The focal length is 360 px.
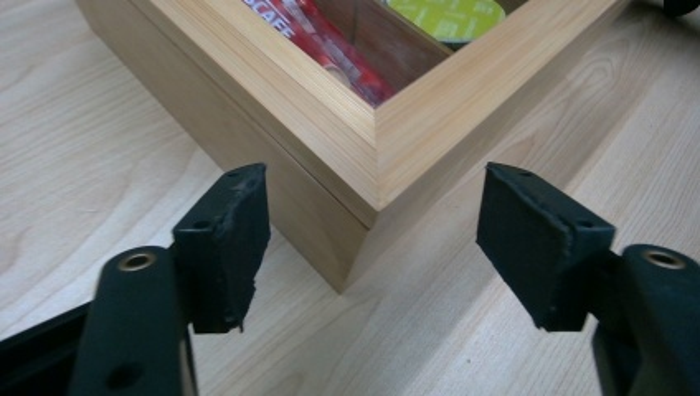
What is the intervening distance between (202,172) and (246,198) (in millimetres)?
114

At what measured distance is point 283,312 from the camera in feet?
0.520

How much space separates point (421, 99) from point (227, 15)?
72mm

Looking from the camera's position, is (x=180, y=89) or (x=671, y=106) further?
(x=671, y=106)

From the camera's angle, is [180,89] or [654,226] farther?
[654,226]

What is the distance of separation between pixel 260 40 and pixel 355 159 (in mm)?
53

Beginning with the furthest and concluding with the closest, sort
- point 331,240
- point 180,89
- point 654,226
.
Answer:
1. point 654,226
2. point 180,89
3. point 331,240

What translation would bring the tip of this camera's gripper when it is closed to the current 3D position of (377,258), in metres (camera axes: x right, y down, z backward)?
(0.003, 0.026, -0.059)

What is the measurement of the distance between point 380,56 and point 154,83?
0.118 m

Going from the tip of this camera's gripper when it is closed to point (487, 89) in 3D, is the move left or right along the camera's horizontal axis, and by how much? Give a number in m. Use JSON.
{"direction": "right", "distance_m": 0.036}

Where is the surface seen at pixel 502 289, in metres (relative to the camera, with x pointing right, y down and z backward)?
(0.075, 0.045, -0.177)

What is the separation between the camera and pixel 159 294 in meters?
0.062

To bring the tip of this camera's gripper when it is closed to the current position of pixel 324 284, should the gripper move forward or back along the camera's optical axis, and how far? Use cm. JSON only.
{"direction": "forward", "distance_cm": 5.5}

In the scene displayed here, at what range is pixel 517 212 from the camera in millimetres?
86

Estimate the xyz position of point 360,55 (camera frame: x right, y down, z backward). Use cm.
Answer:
(0.5, -6.8, -17.0)

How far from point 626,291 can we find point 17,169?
0.242m

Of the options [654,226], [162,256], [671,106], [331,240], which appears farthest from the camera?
[671,106]

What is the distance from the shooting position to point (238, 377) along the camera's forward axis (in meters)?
0.145

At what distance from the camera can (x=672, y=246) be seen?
0.661 ft

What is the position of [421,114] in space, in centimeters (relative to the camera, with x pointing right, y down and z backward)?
(2.2, -2.5, -10.9)

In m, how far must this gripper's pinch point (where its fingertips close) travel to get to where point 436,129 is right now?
0.028

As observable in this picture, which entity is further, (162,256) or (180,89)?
(180,89)

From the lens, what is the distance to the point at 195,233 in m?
0.070

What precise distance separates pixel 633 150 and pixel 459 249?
0.492ft

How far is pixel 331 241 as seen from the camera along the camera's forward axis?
0.428ft

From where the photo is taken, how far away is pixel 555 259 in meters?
0.073

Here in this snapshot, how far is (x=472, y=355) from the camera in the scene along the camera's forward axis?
0.526ft
